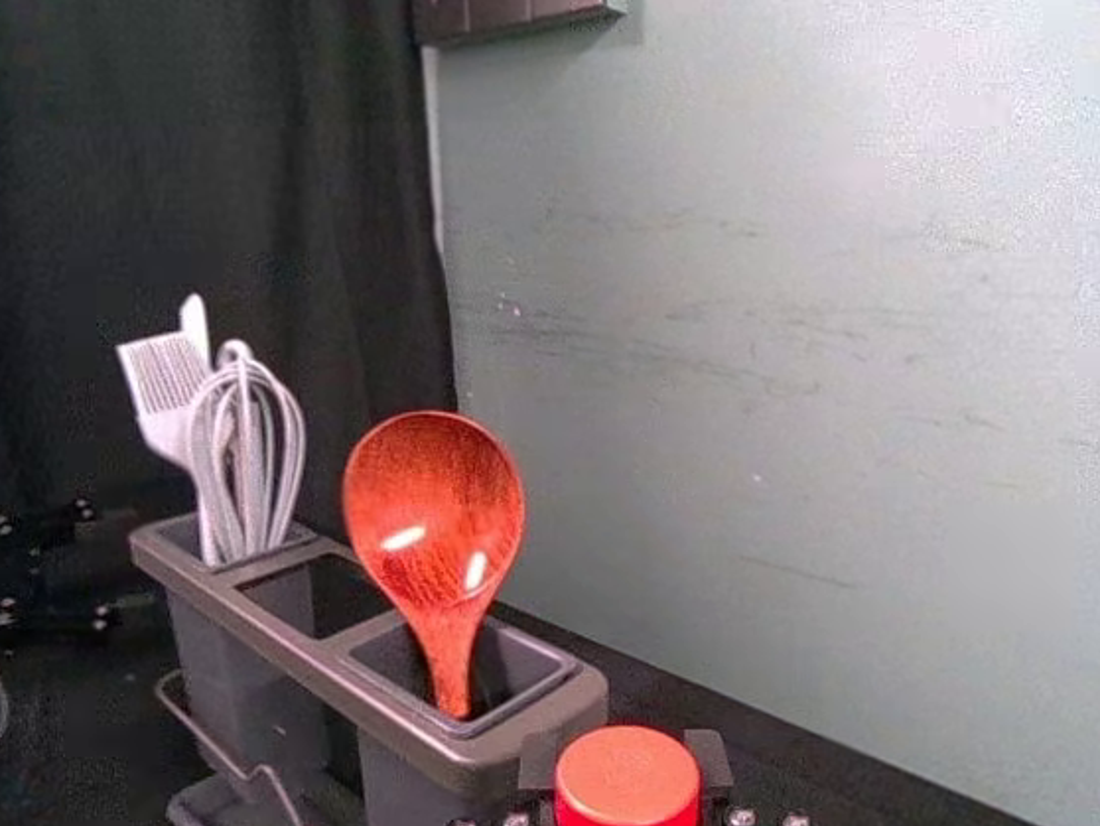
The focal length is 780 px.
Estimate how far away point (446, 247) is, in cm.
96.6
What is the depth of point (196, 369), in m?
0.330
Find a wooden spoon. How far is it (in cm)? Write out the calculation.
Position in the image: (432, 483)
Edge pixels: (385, 591), (523, 516)
Size in the image = √((523 - 385)² + (591 - 516)²) = 157 px
True size ≈ 5.4 cm
Depth = focal length · true size / size in the image = 780 · 5.4 / 157 = 26.8 cm
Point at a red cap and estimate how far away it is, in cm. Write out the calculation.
Position in the image: (629, 783)
Edge pixels: (556, 818), (696, 818)
Size in the image = 696 - 556 = 140 px
True size ≈ 2.4 cm
Depth = focal length · true size / size in the image = 780 · 2.4 / 140 = 13.4 cm
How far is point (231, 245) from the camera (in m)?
0.846
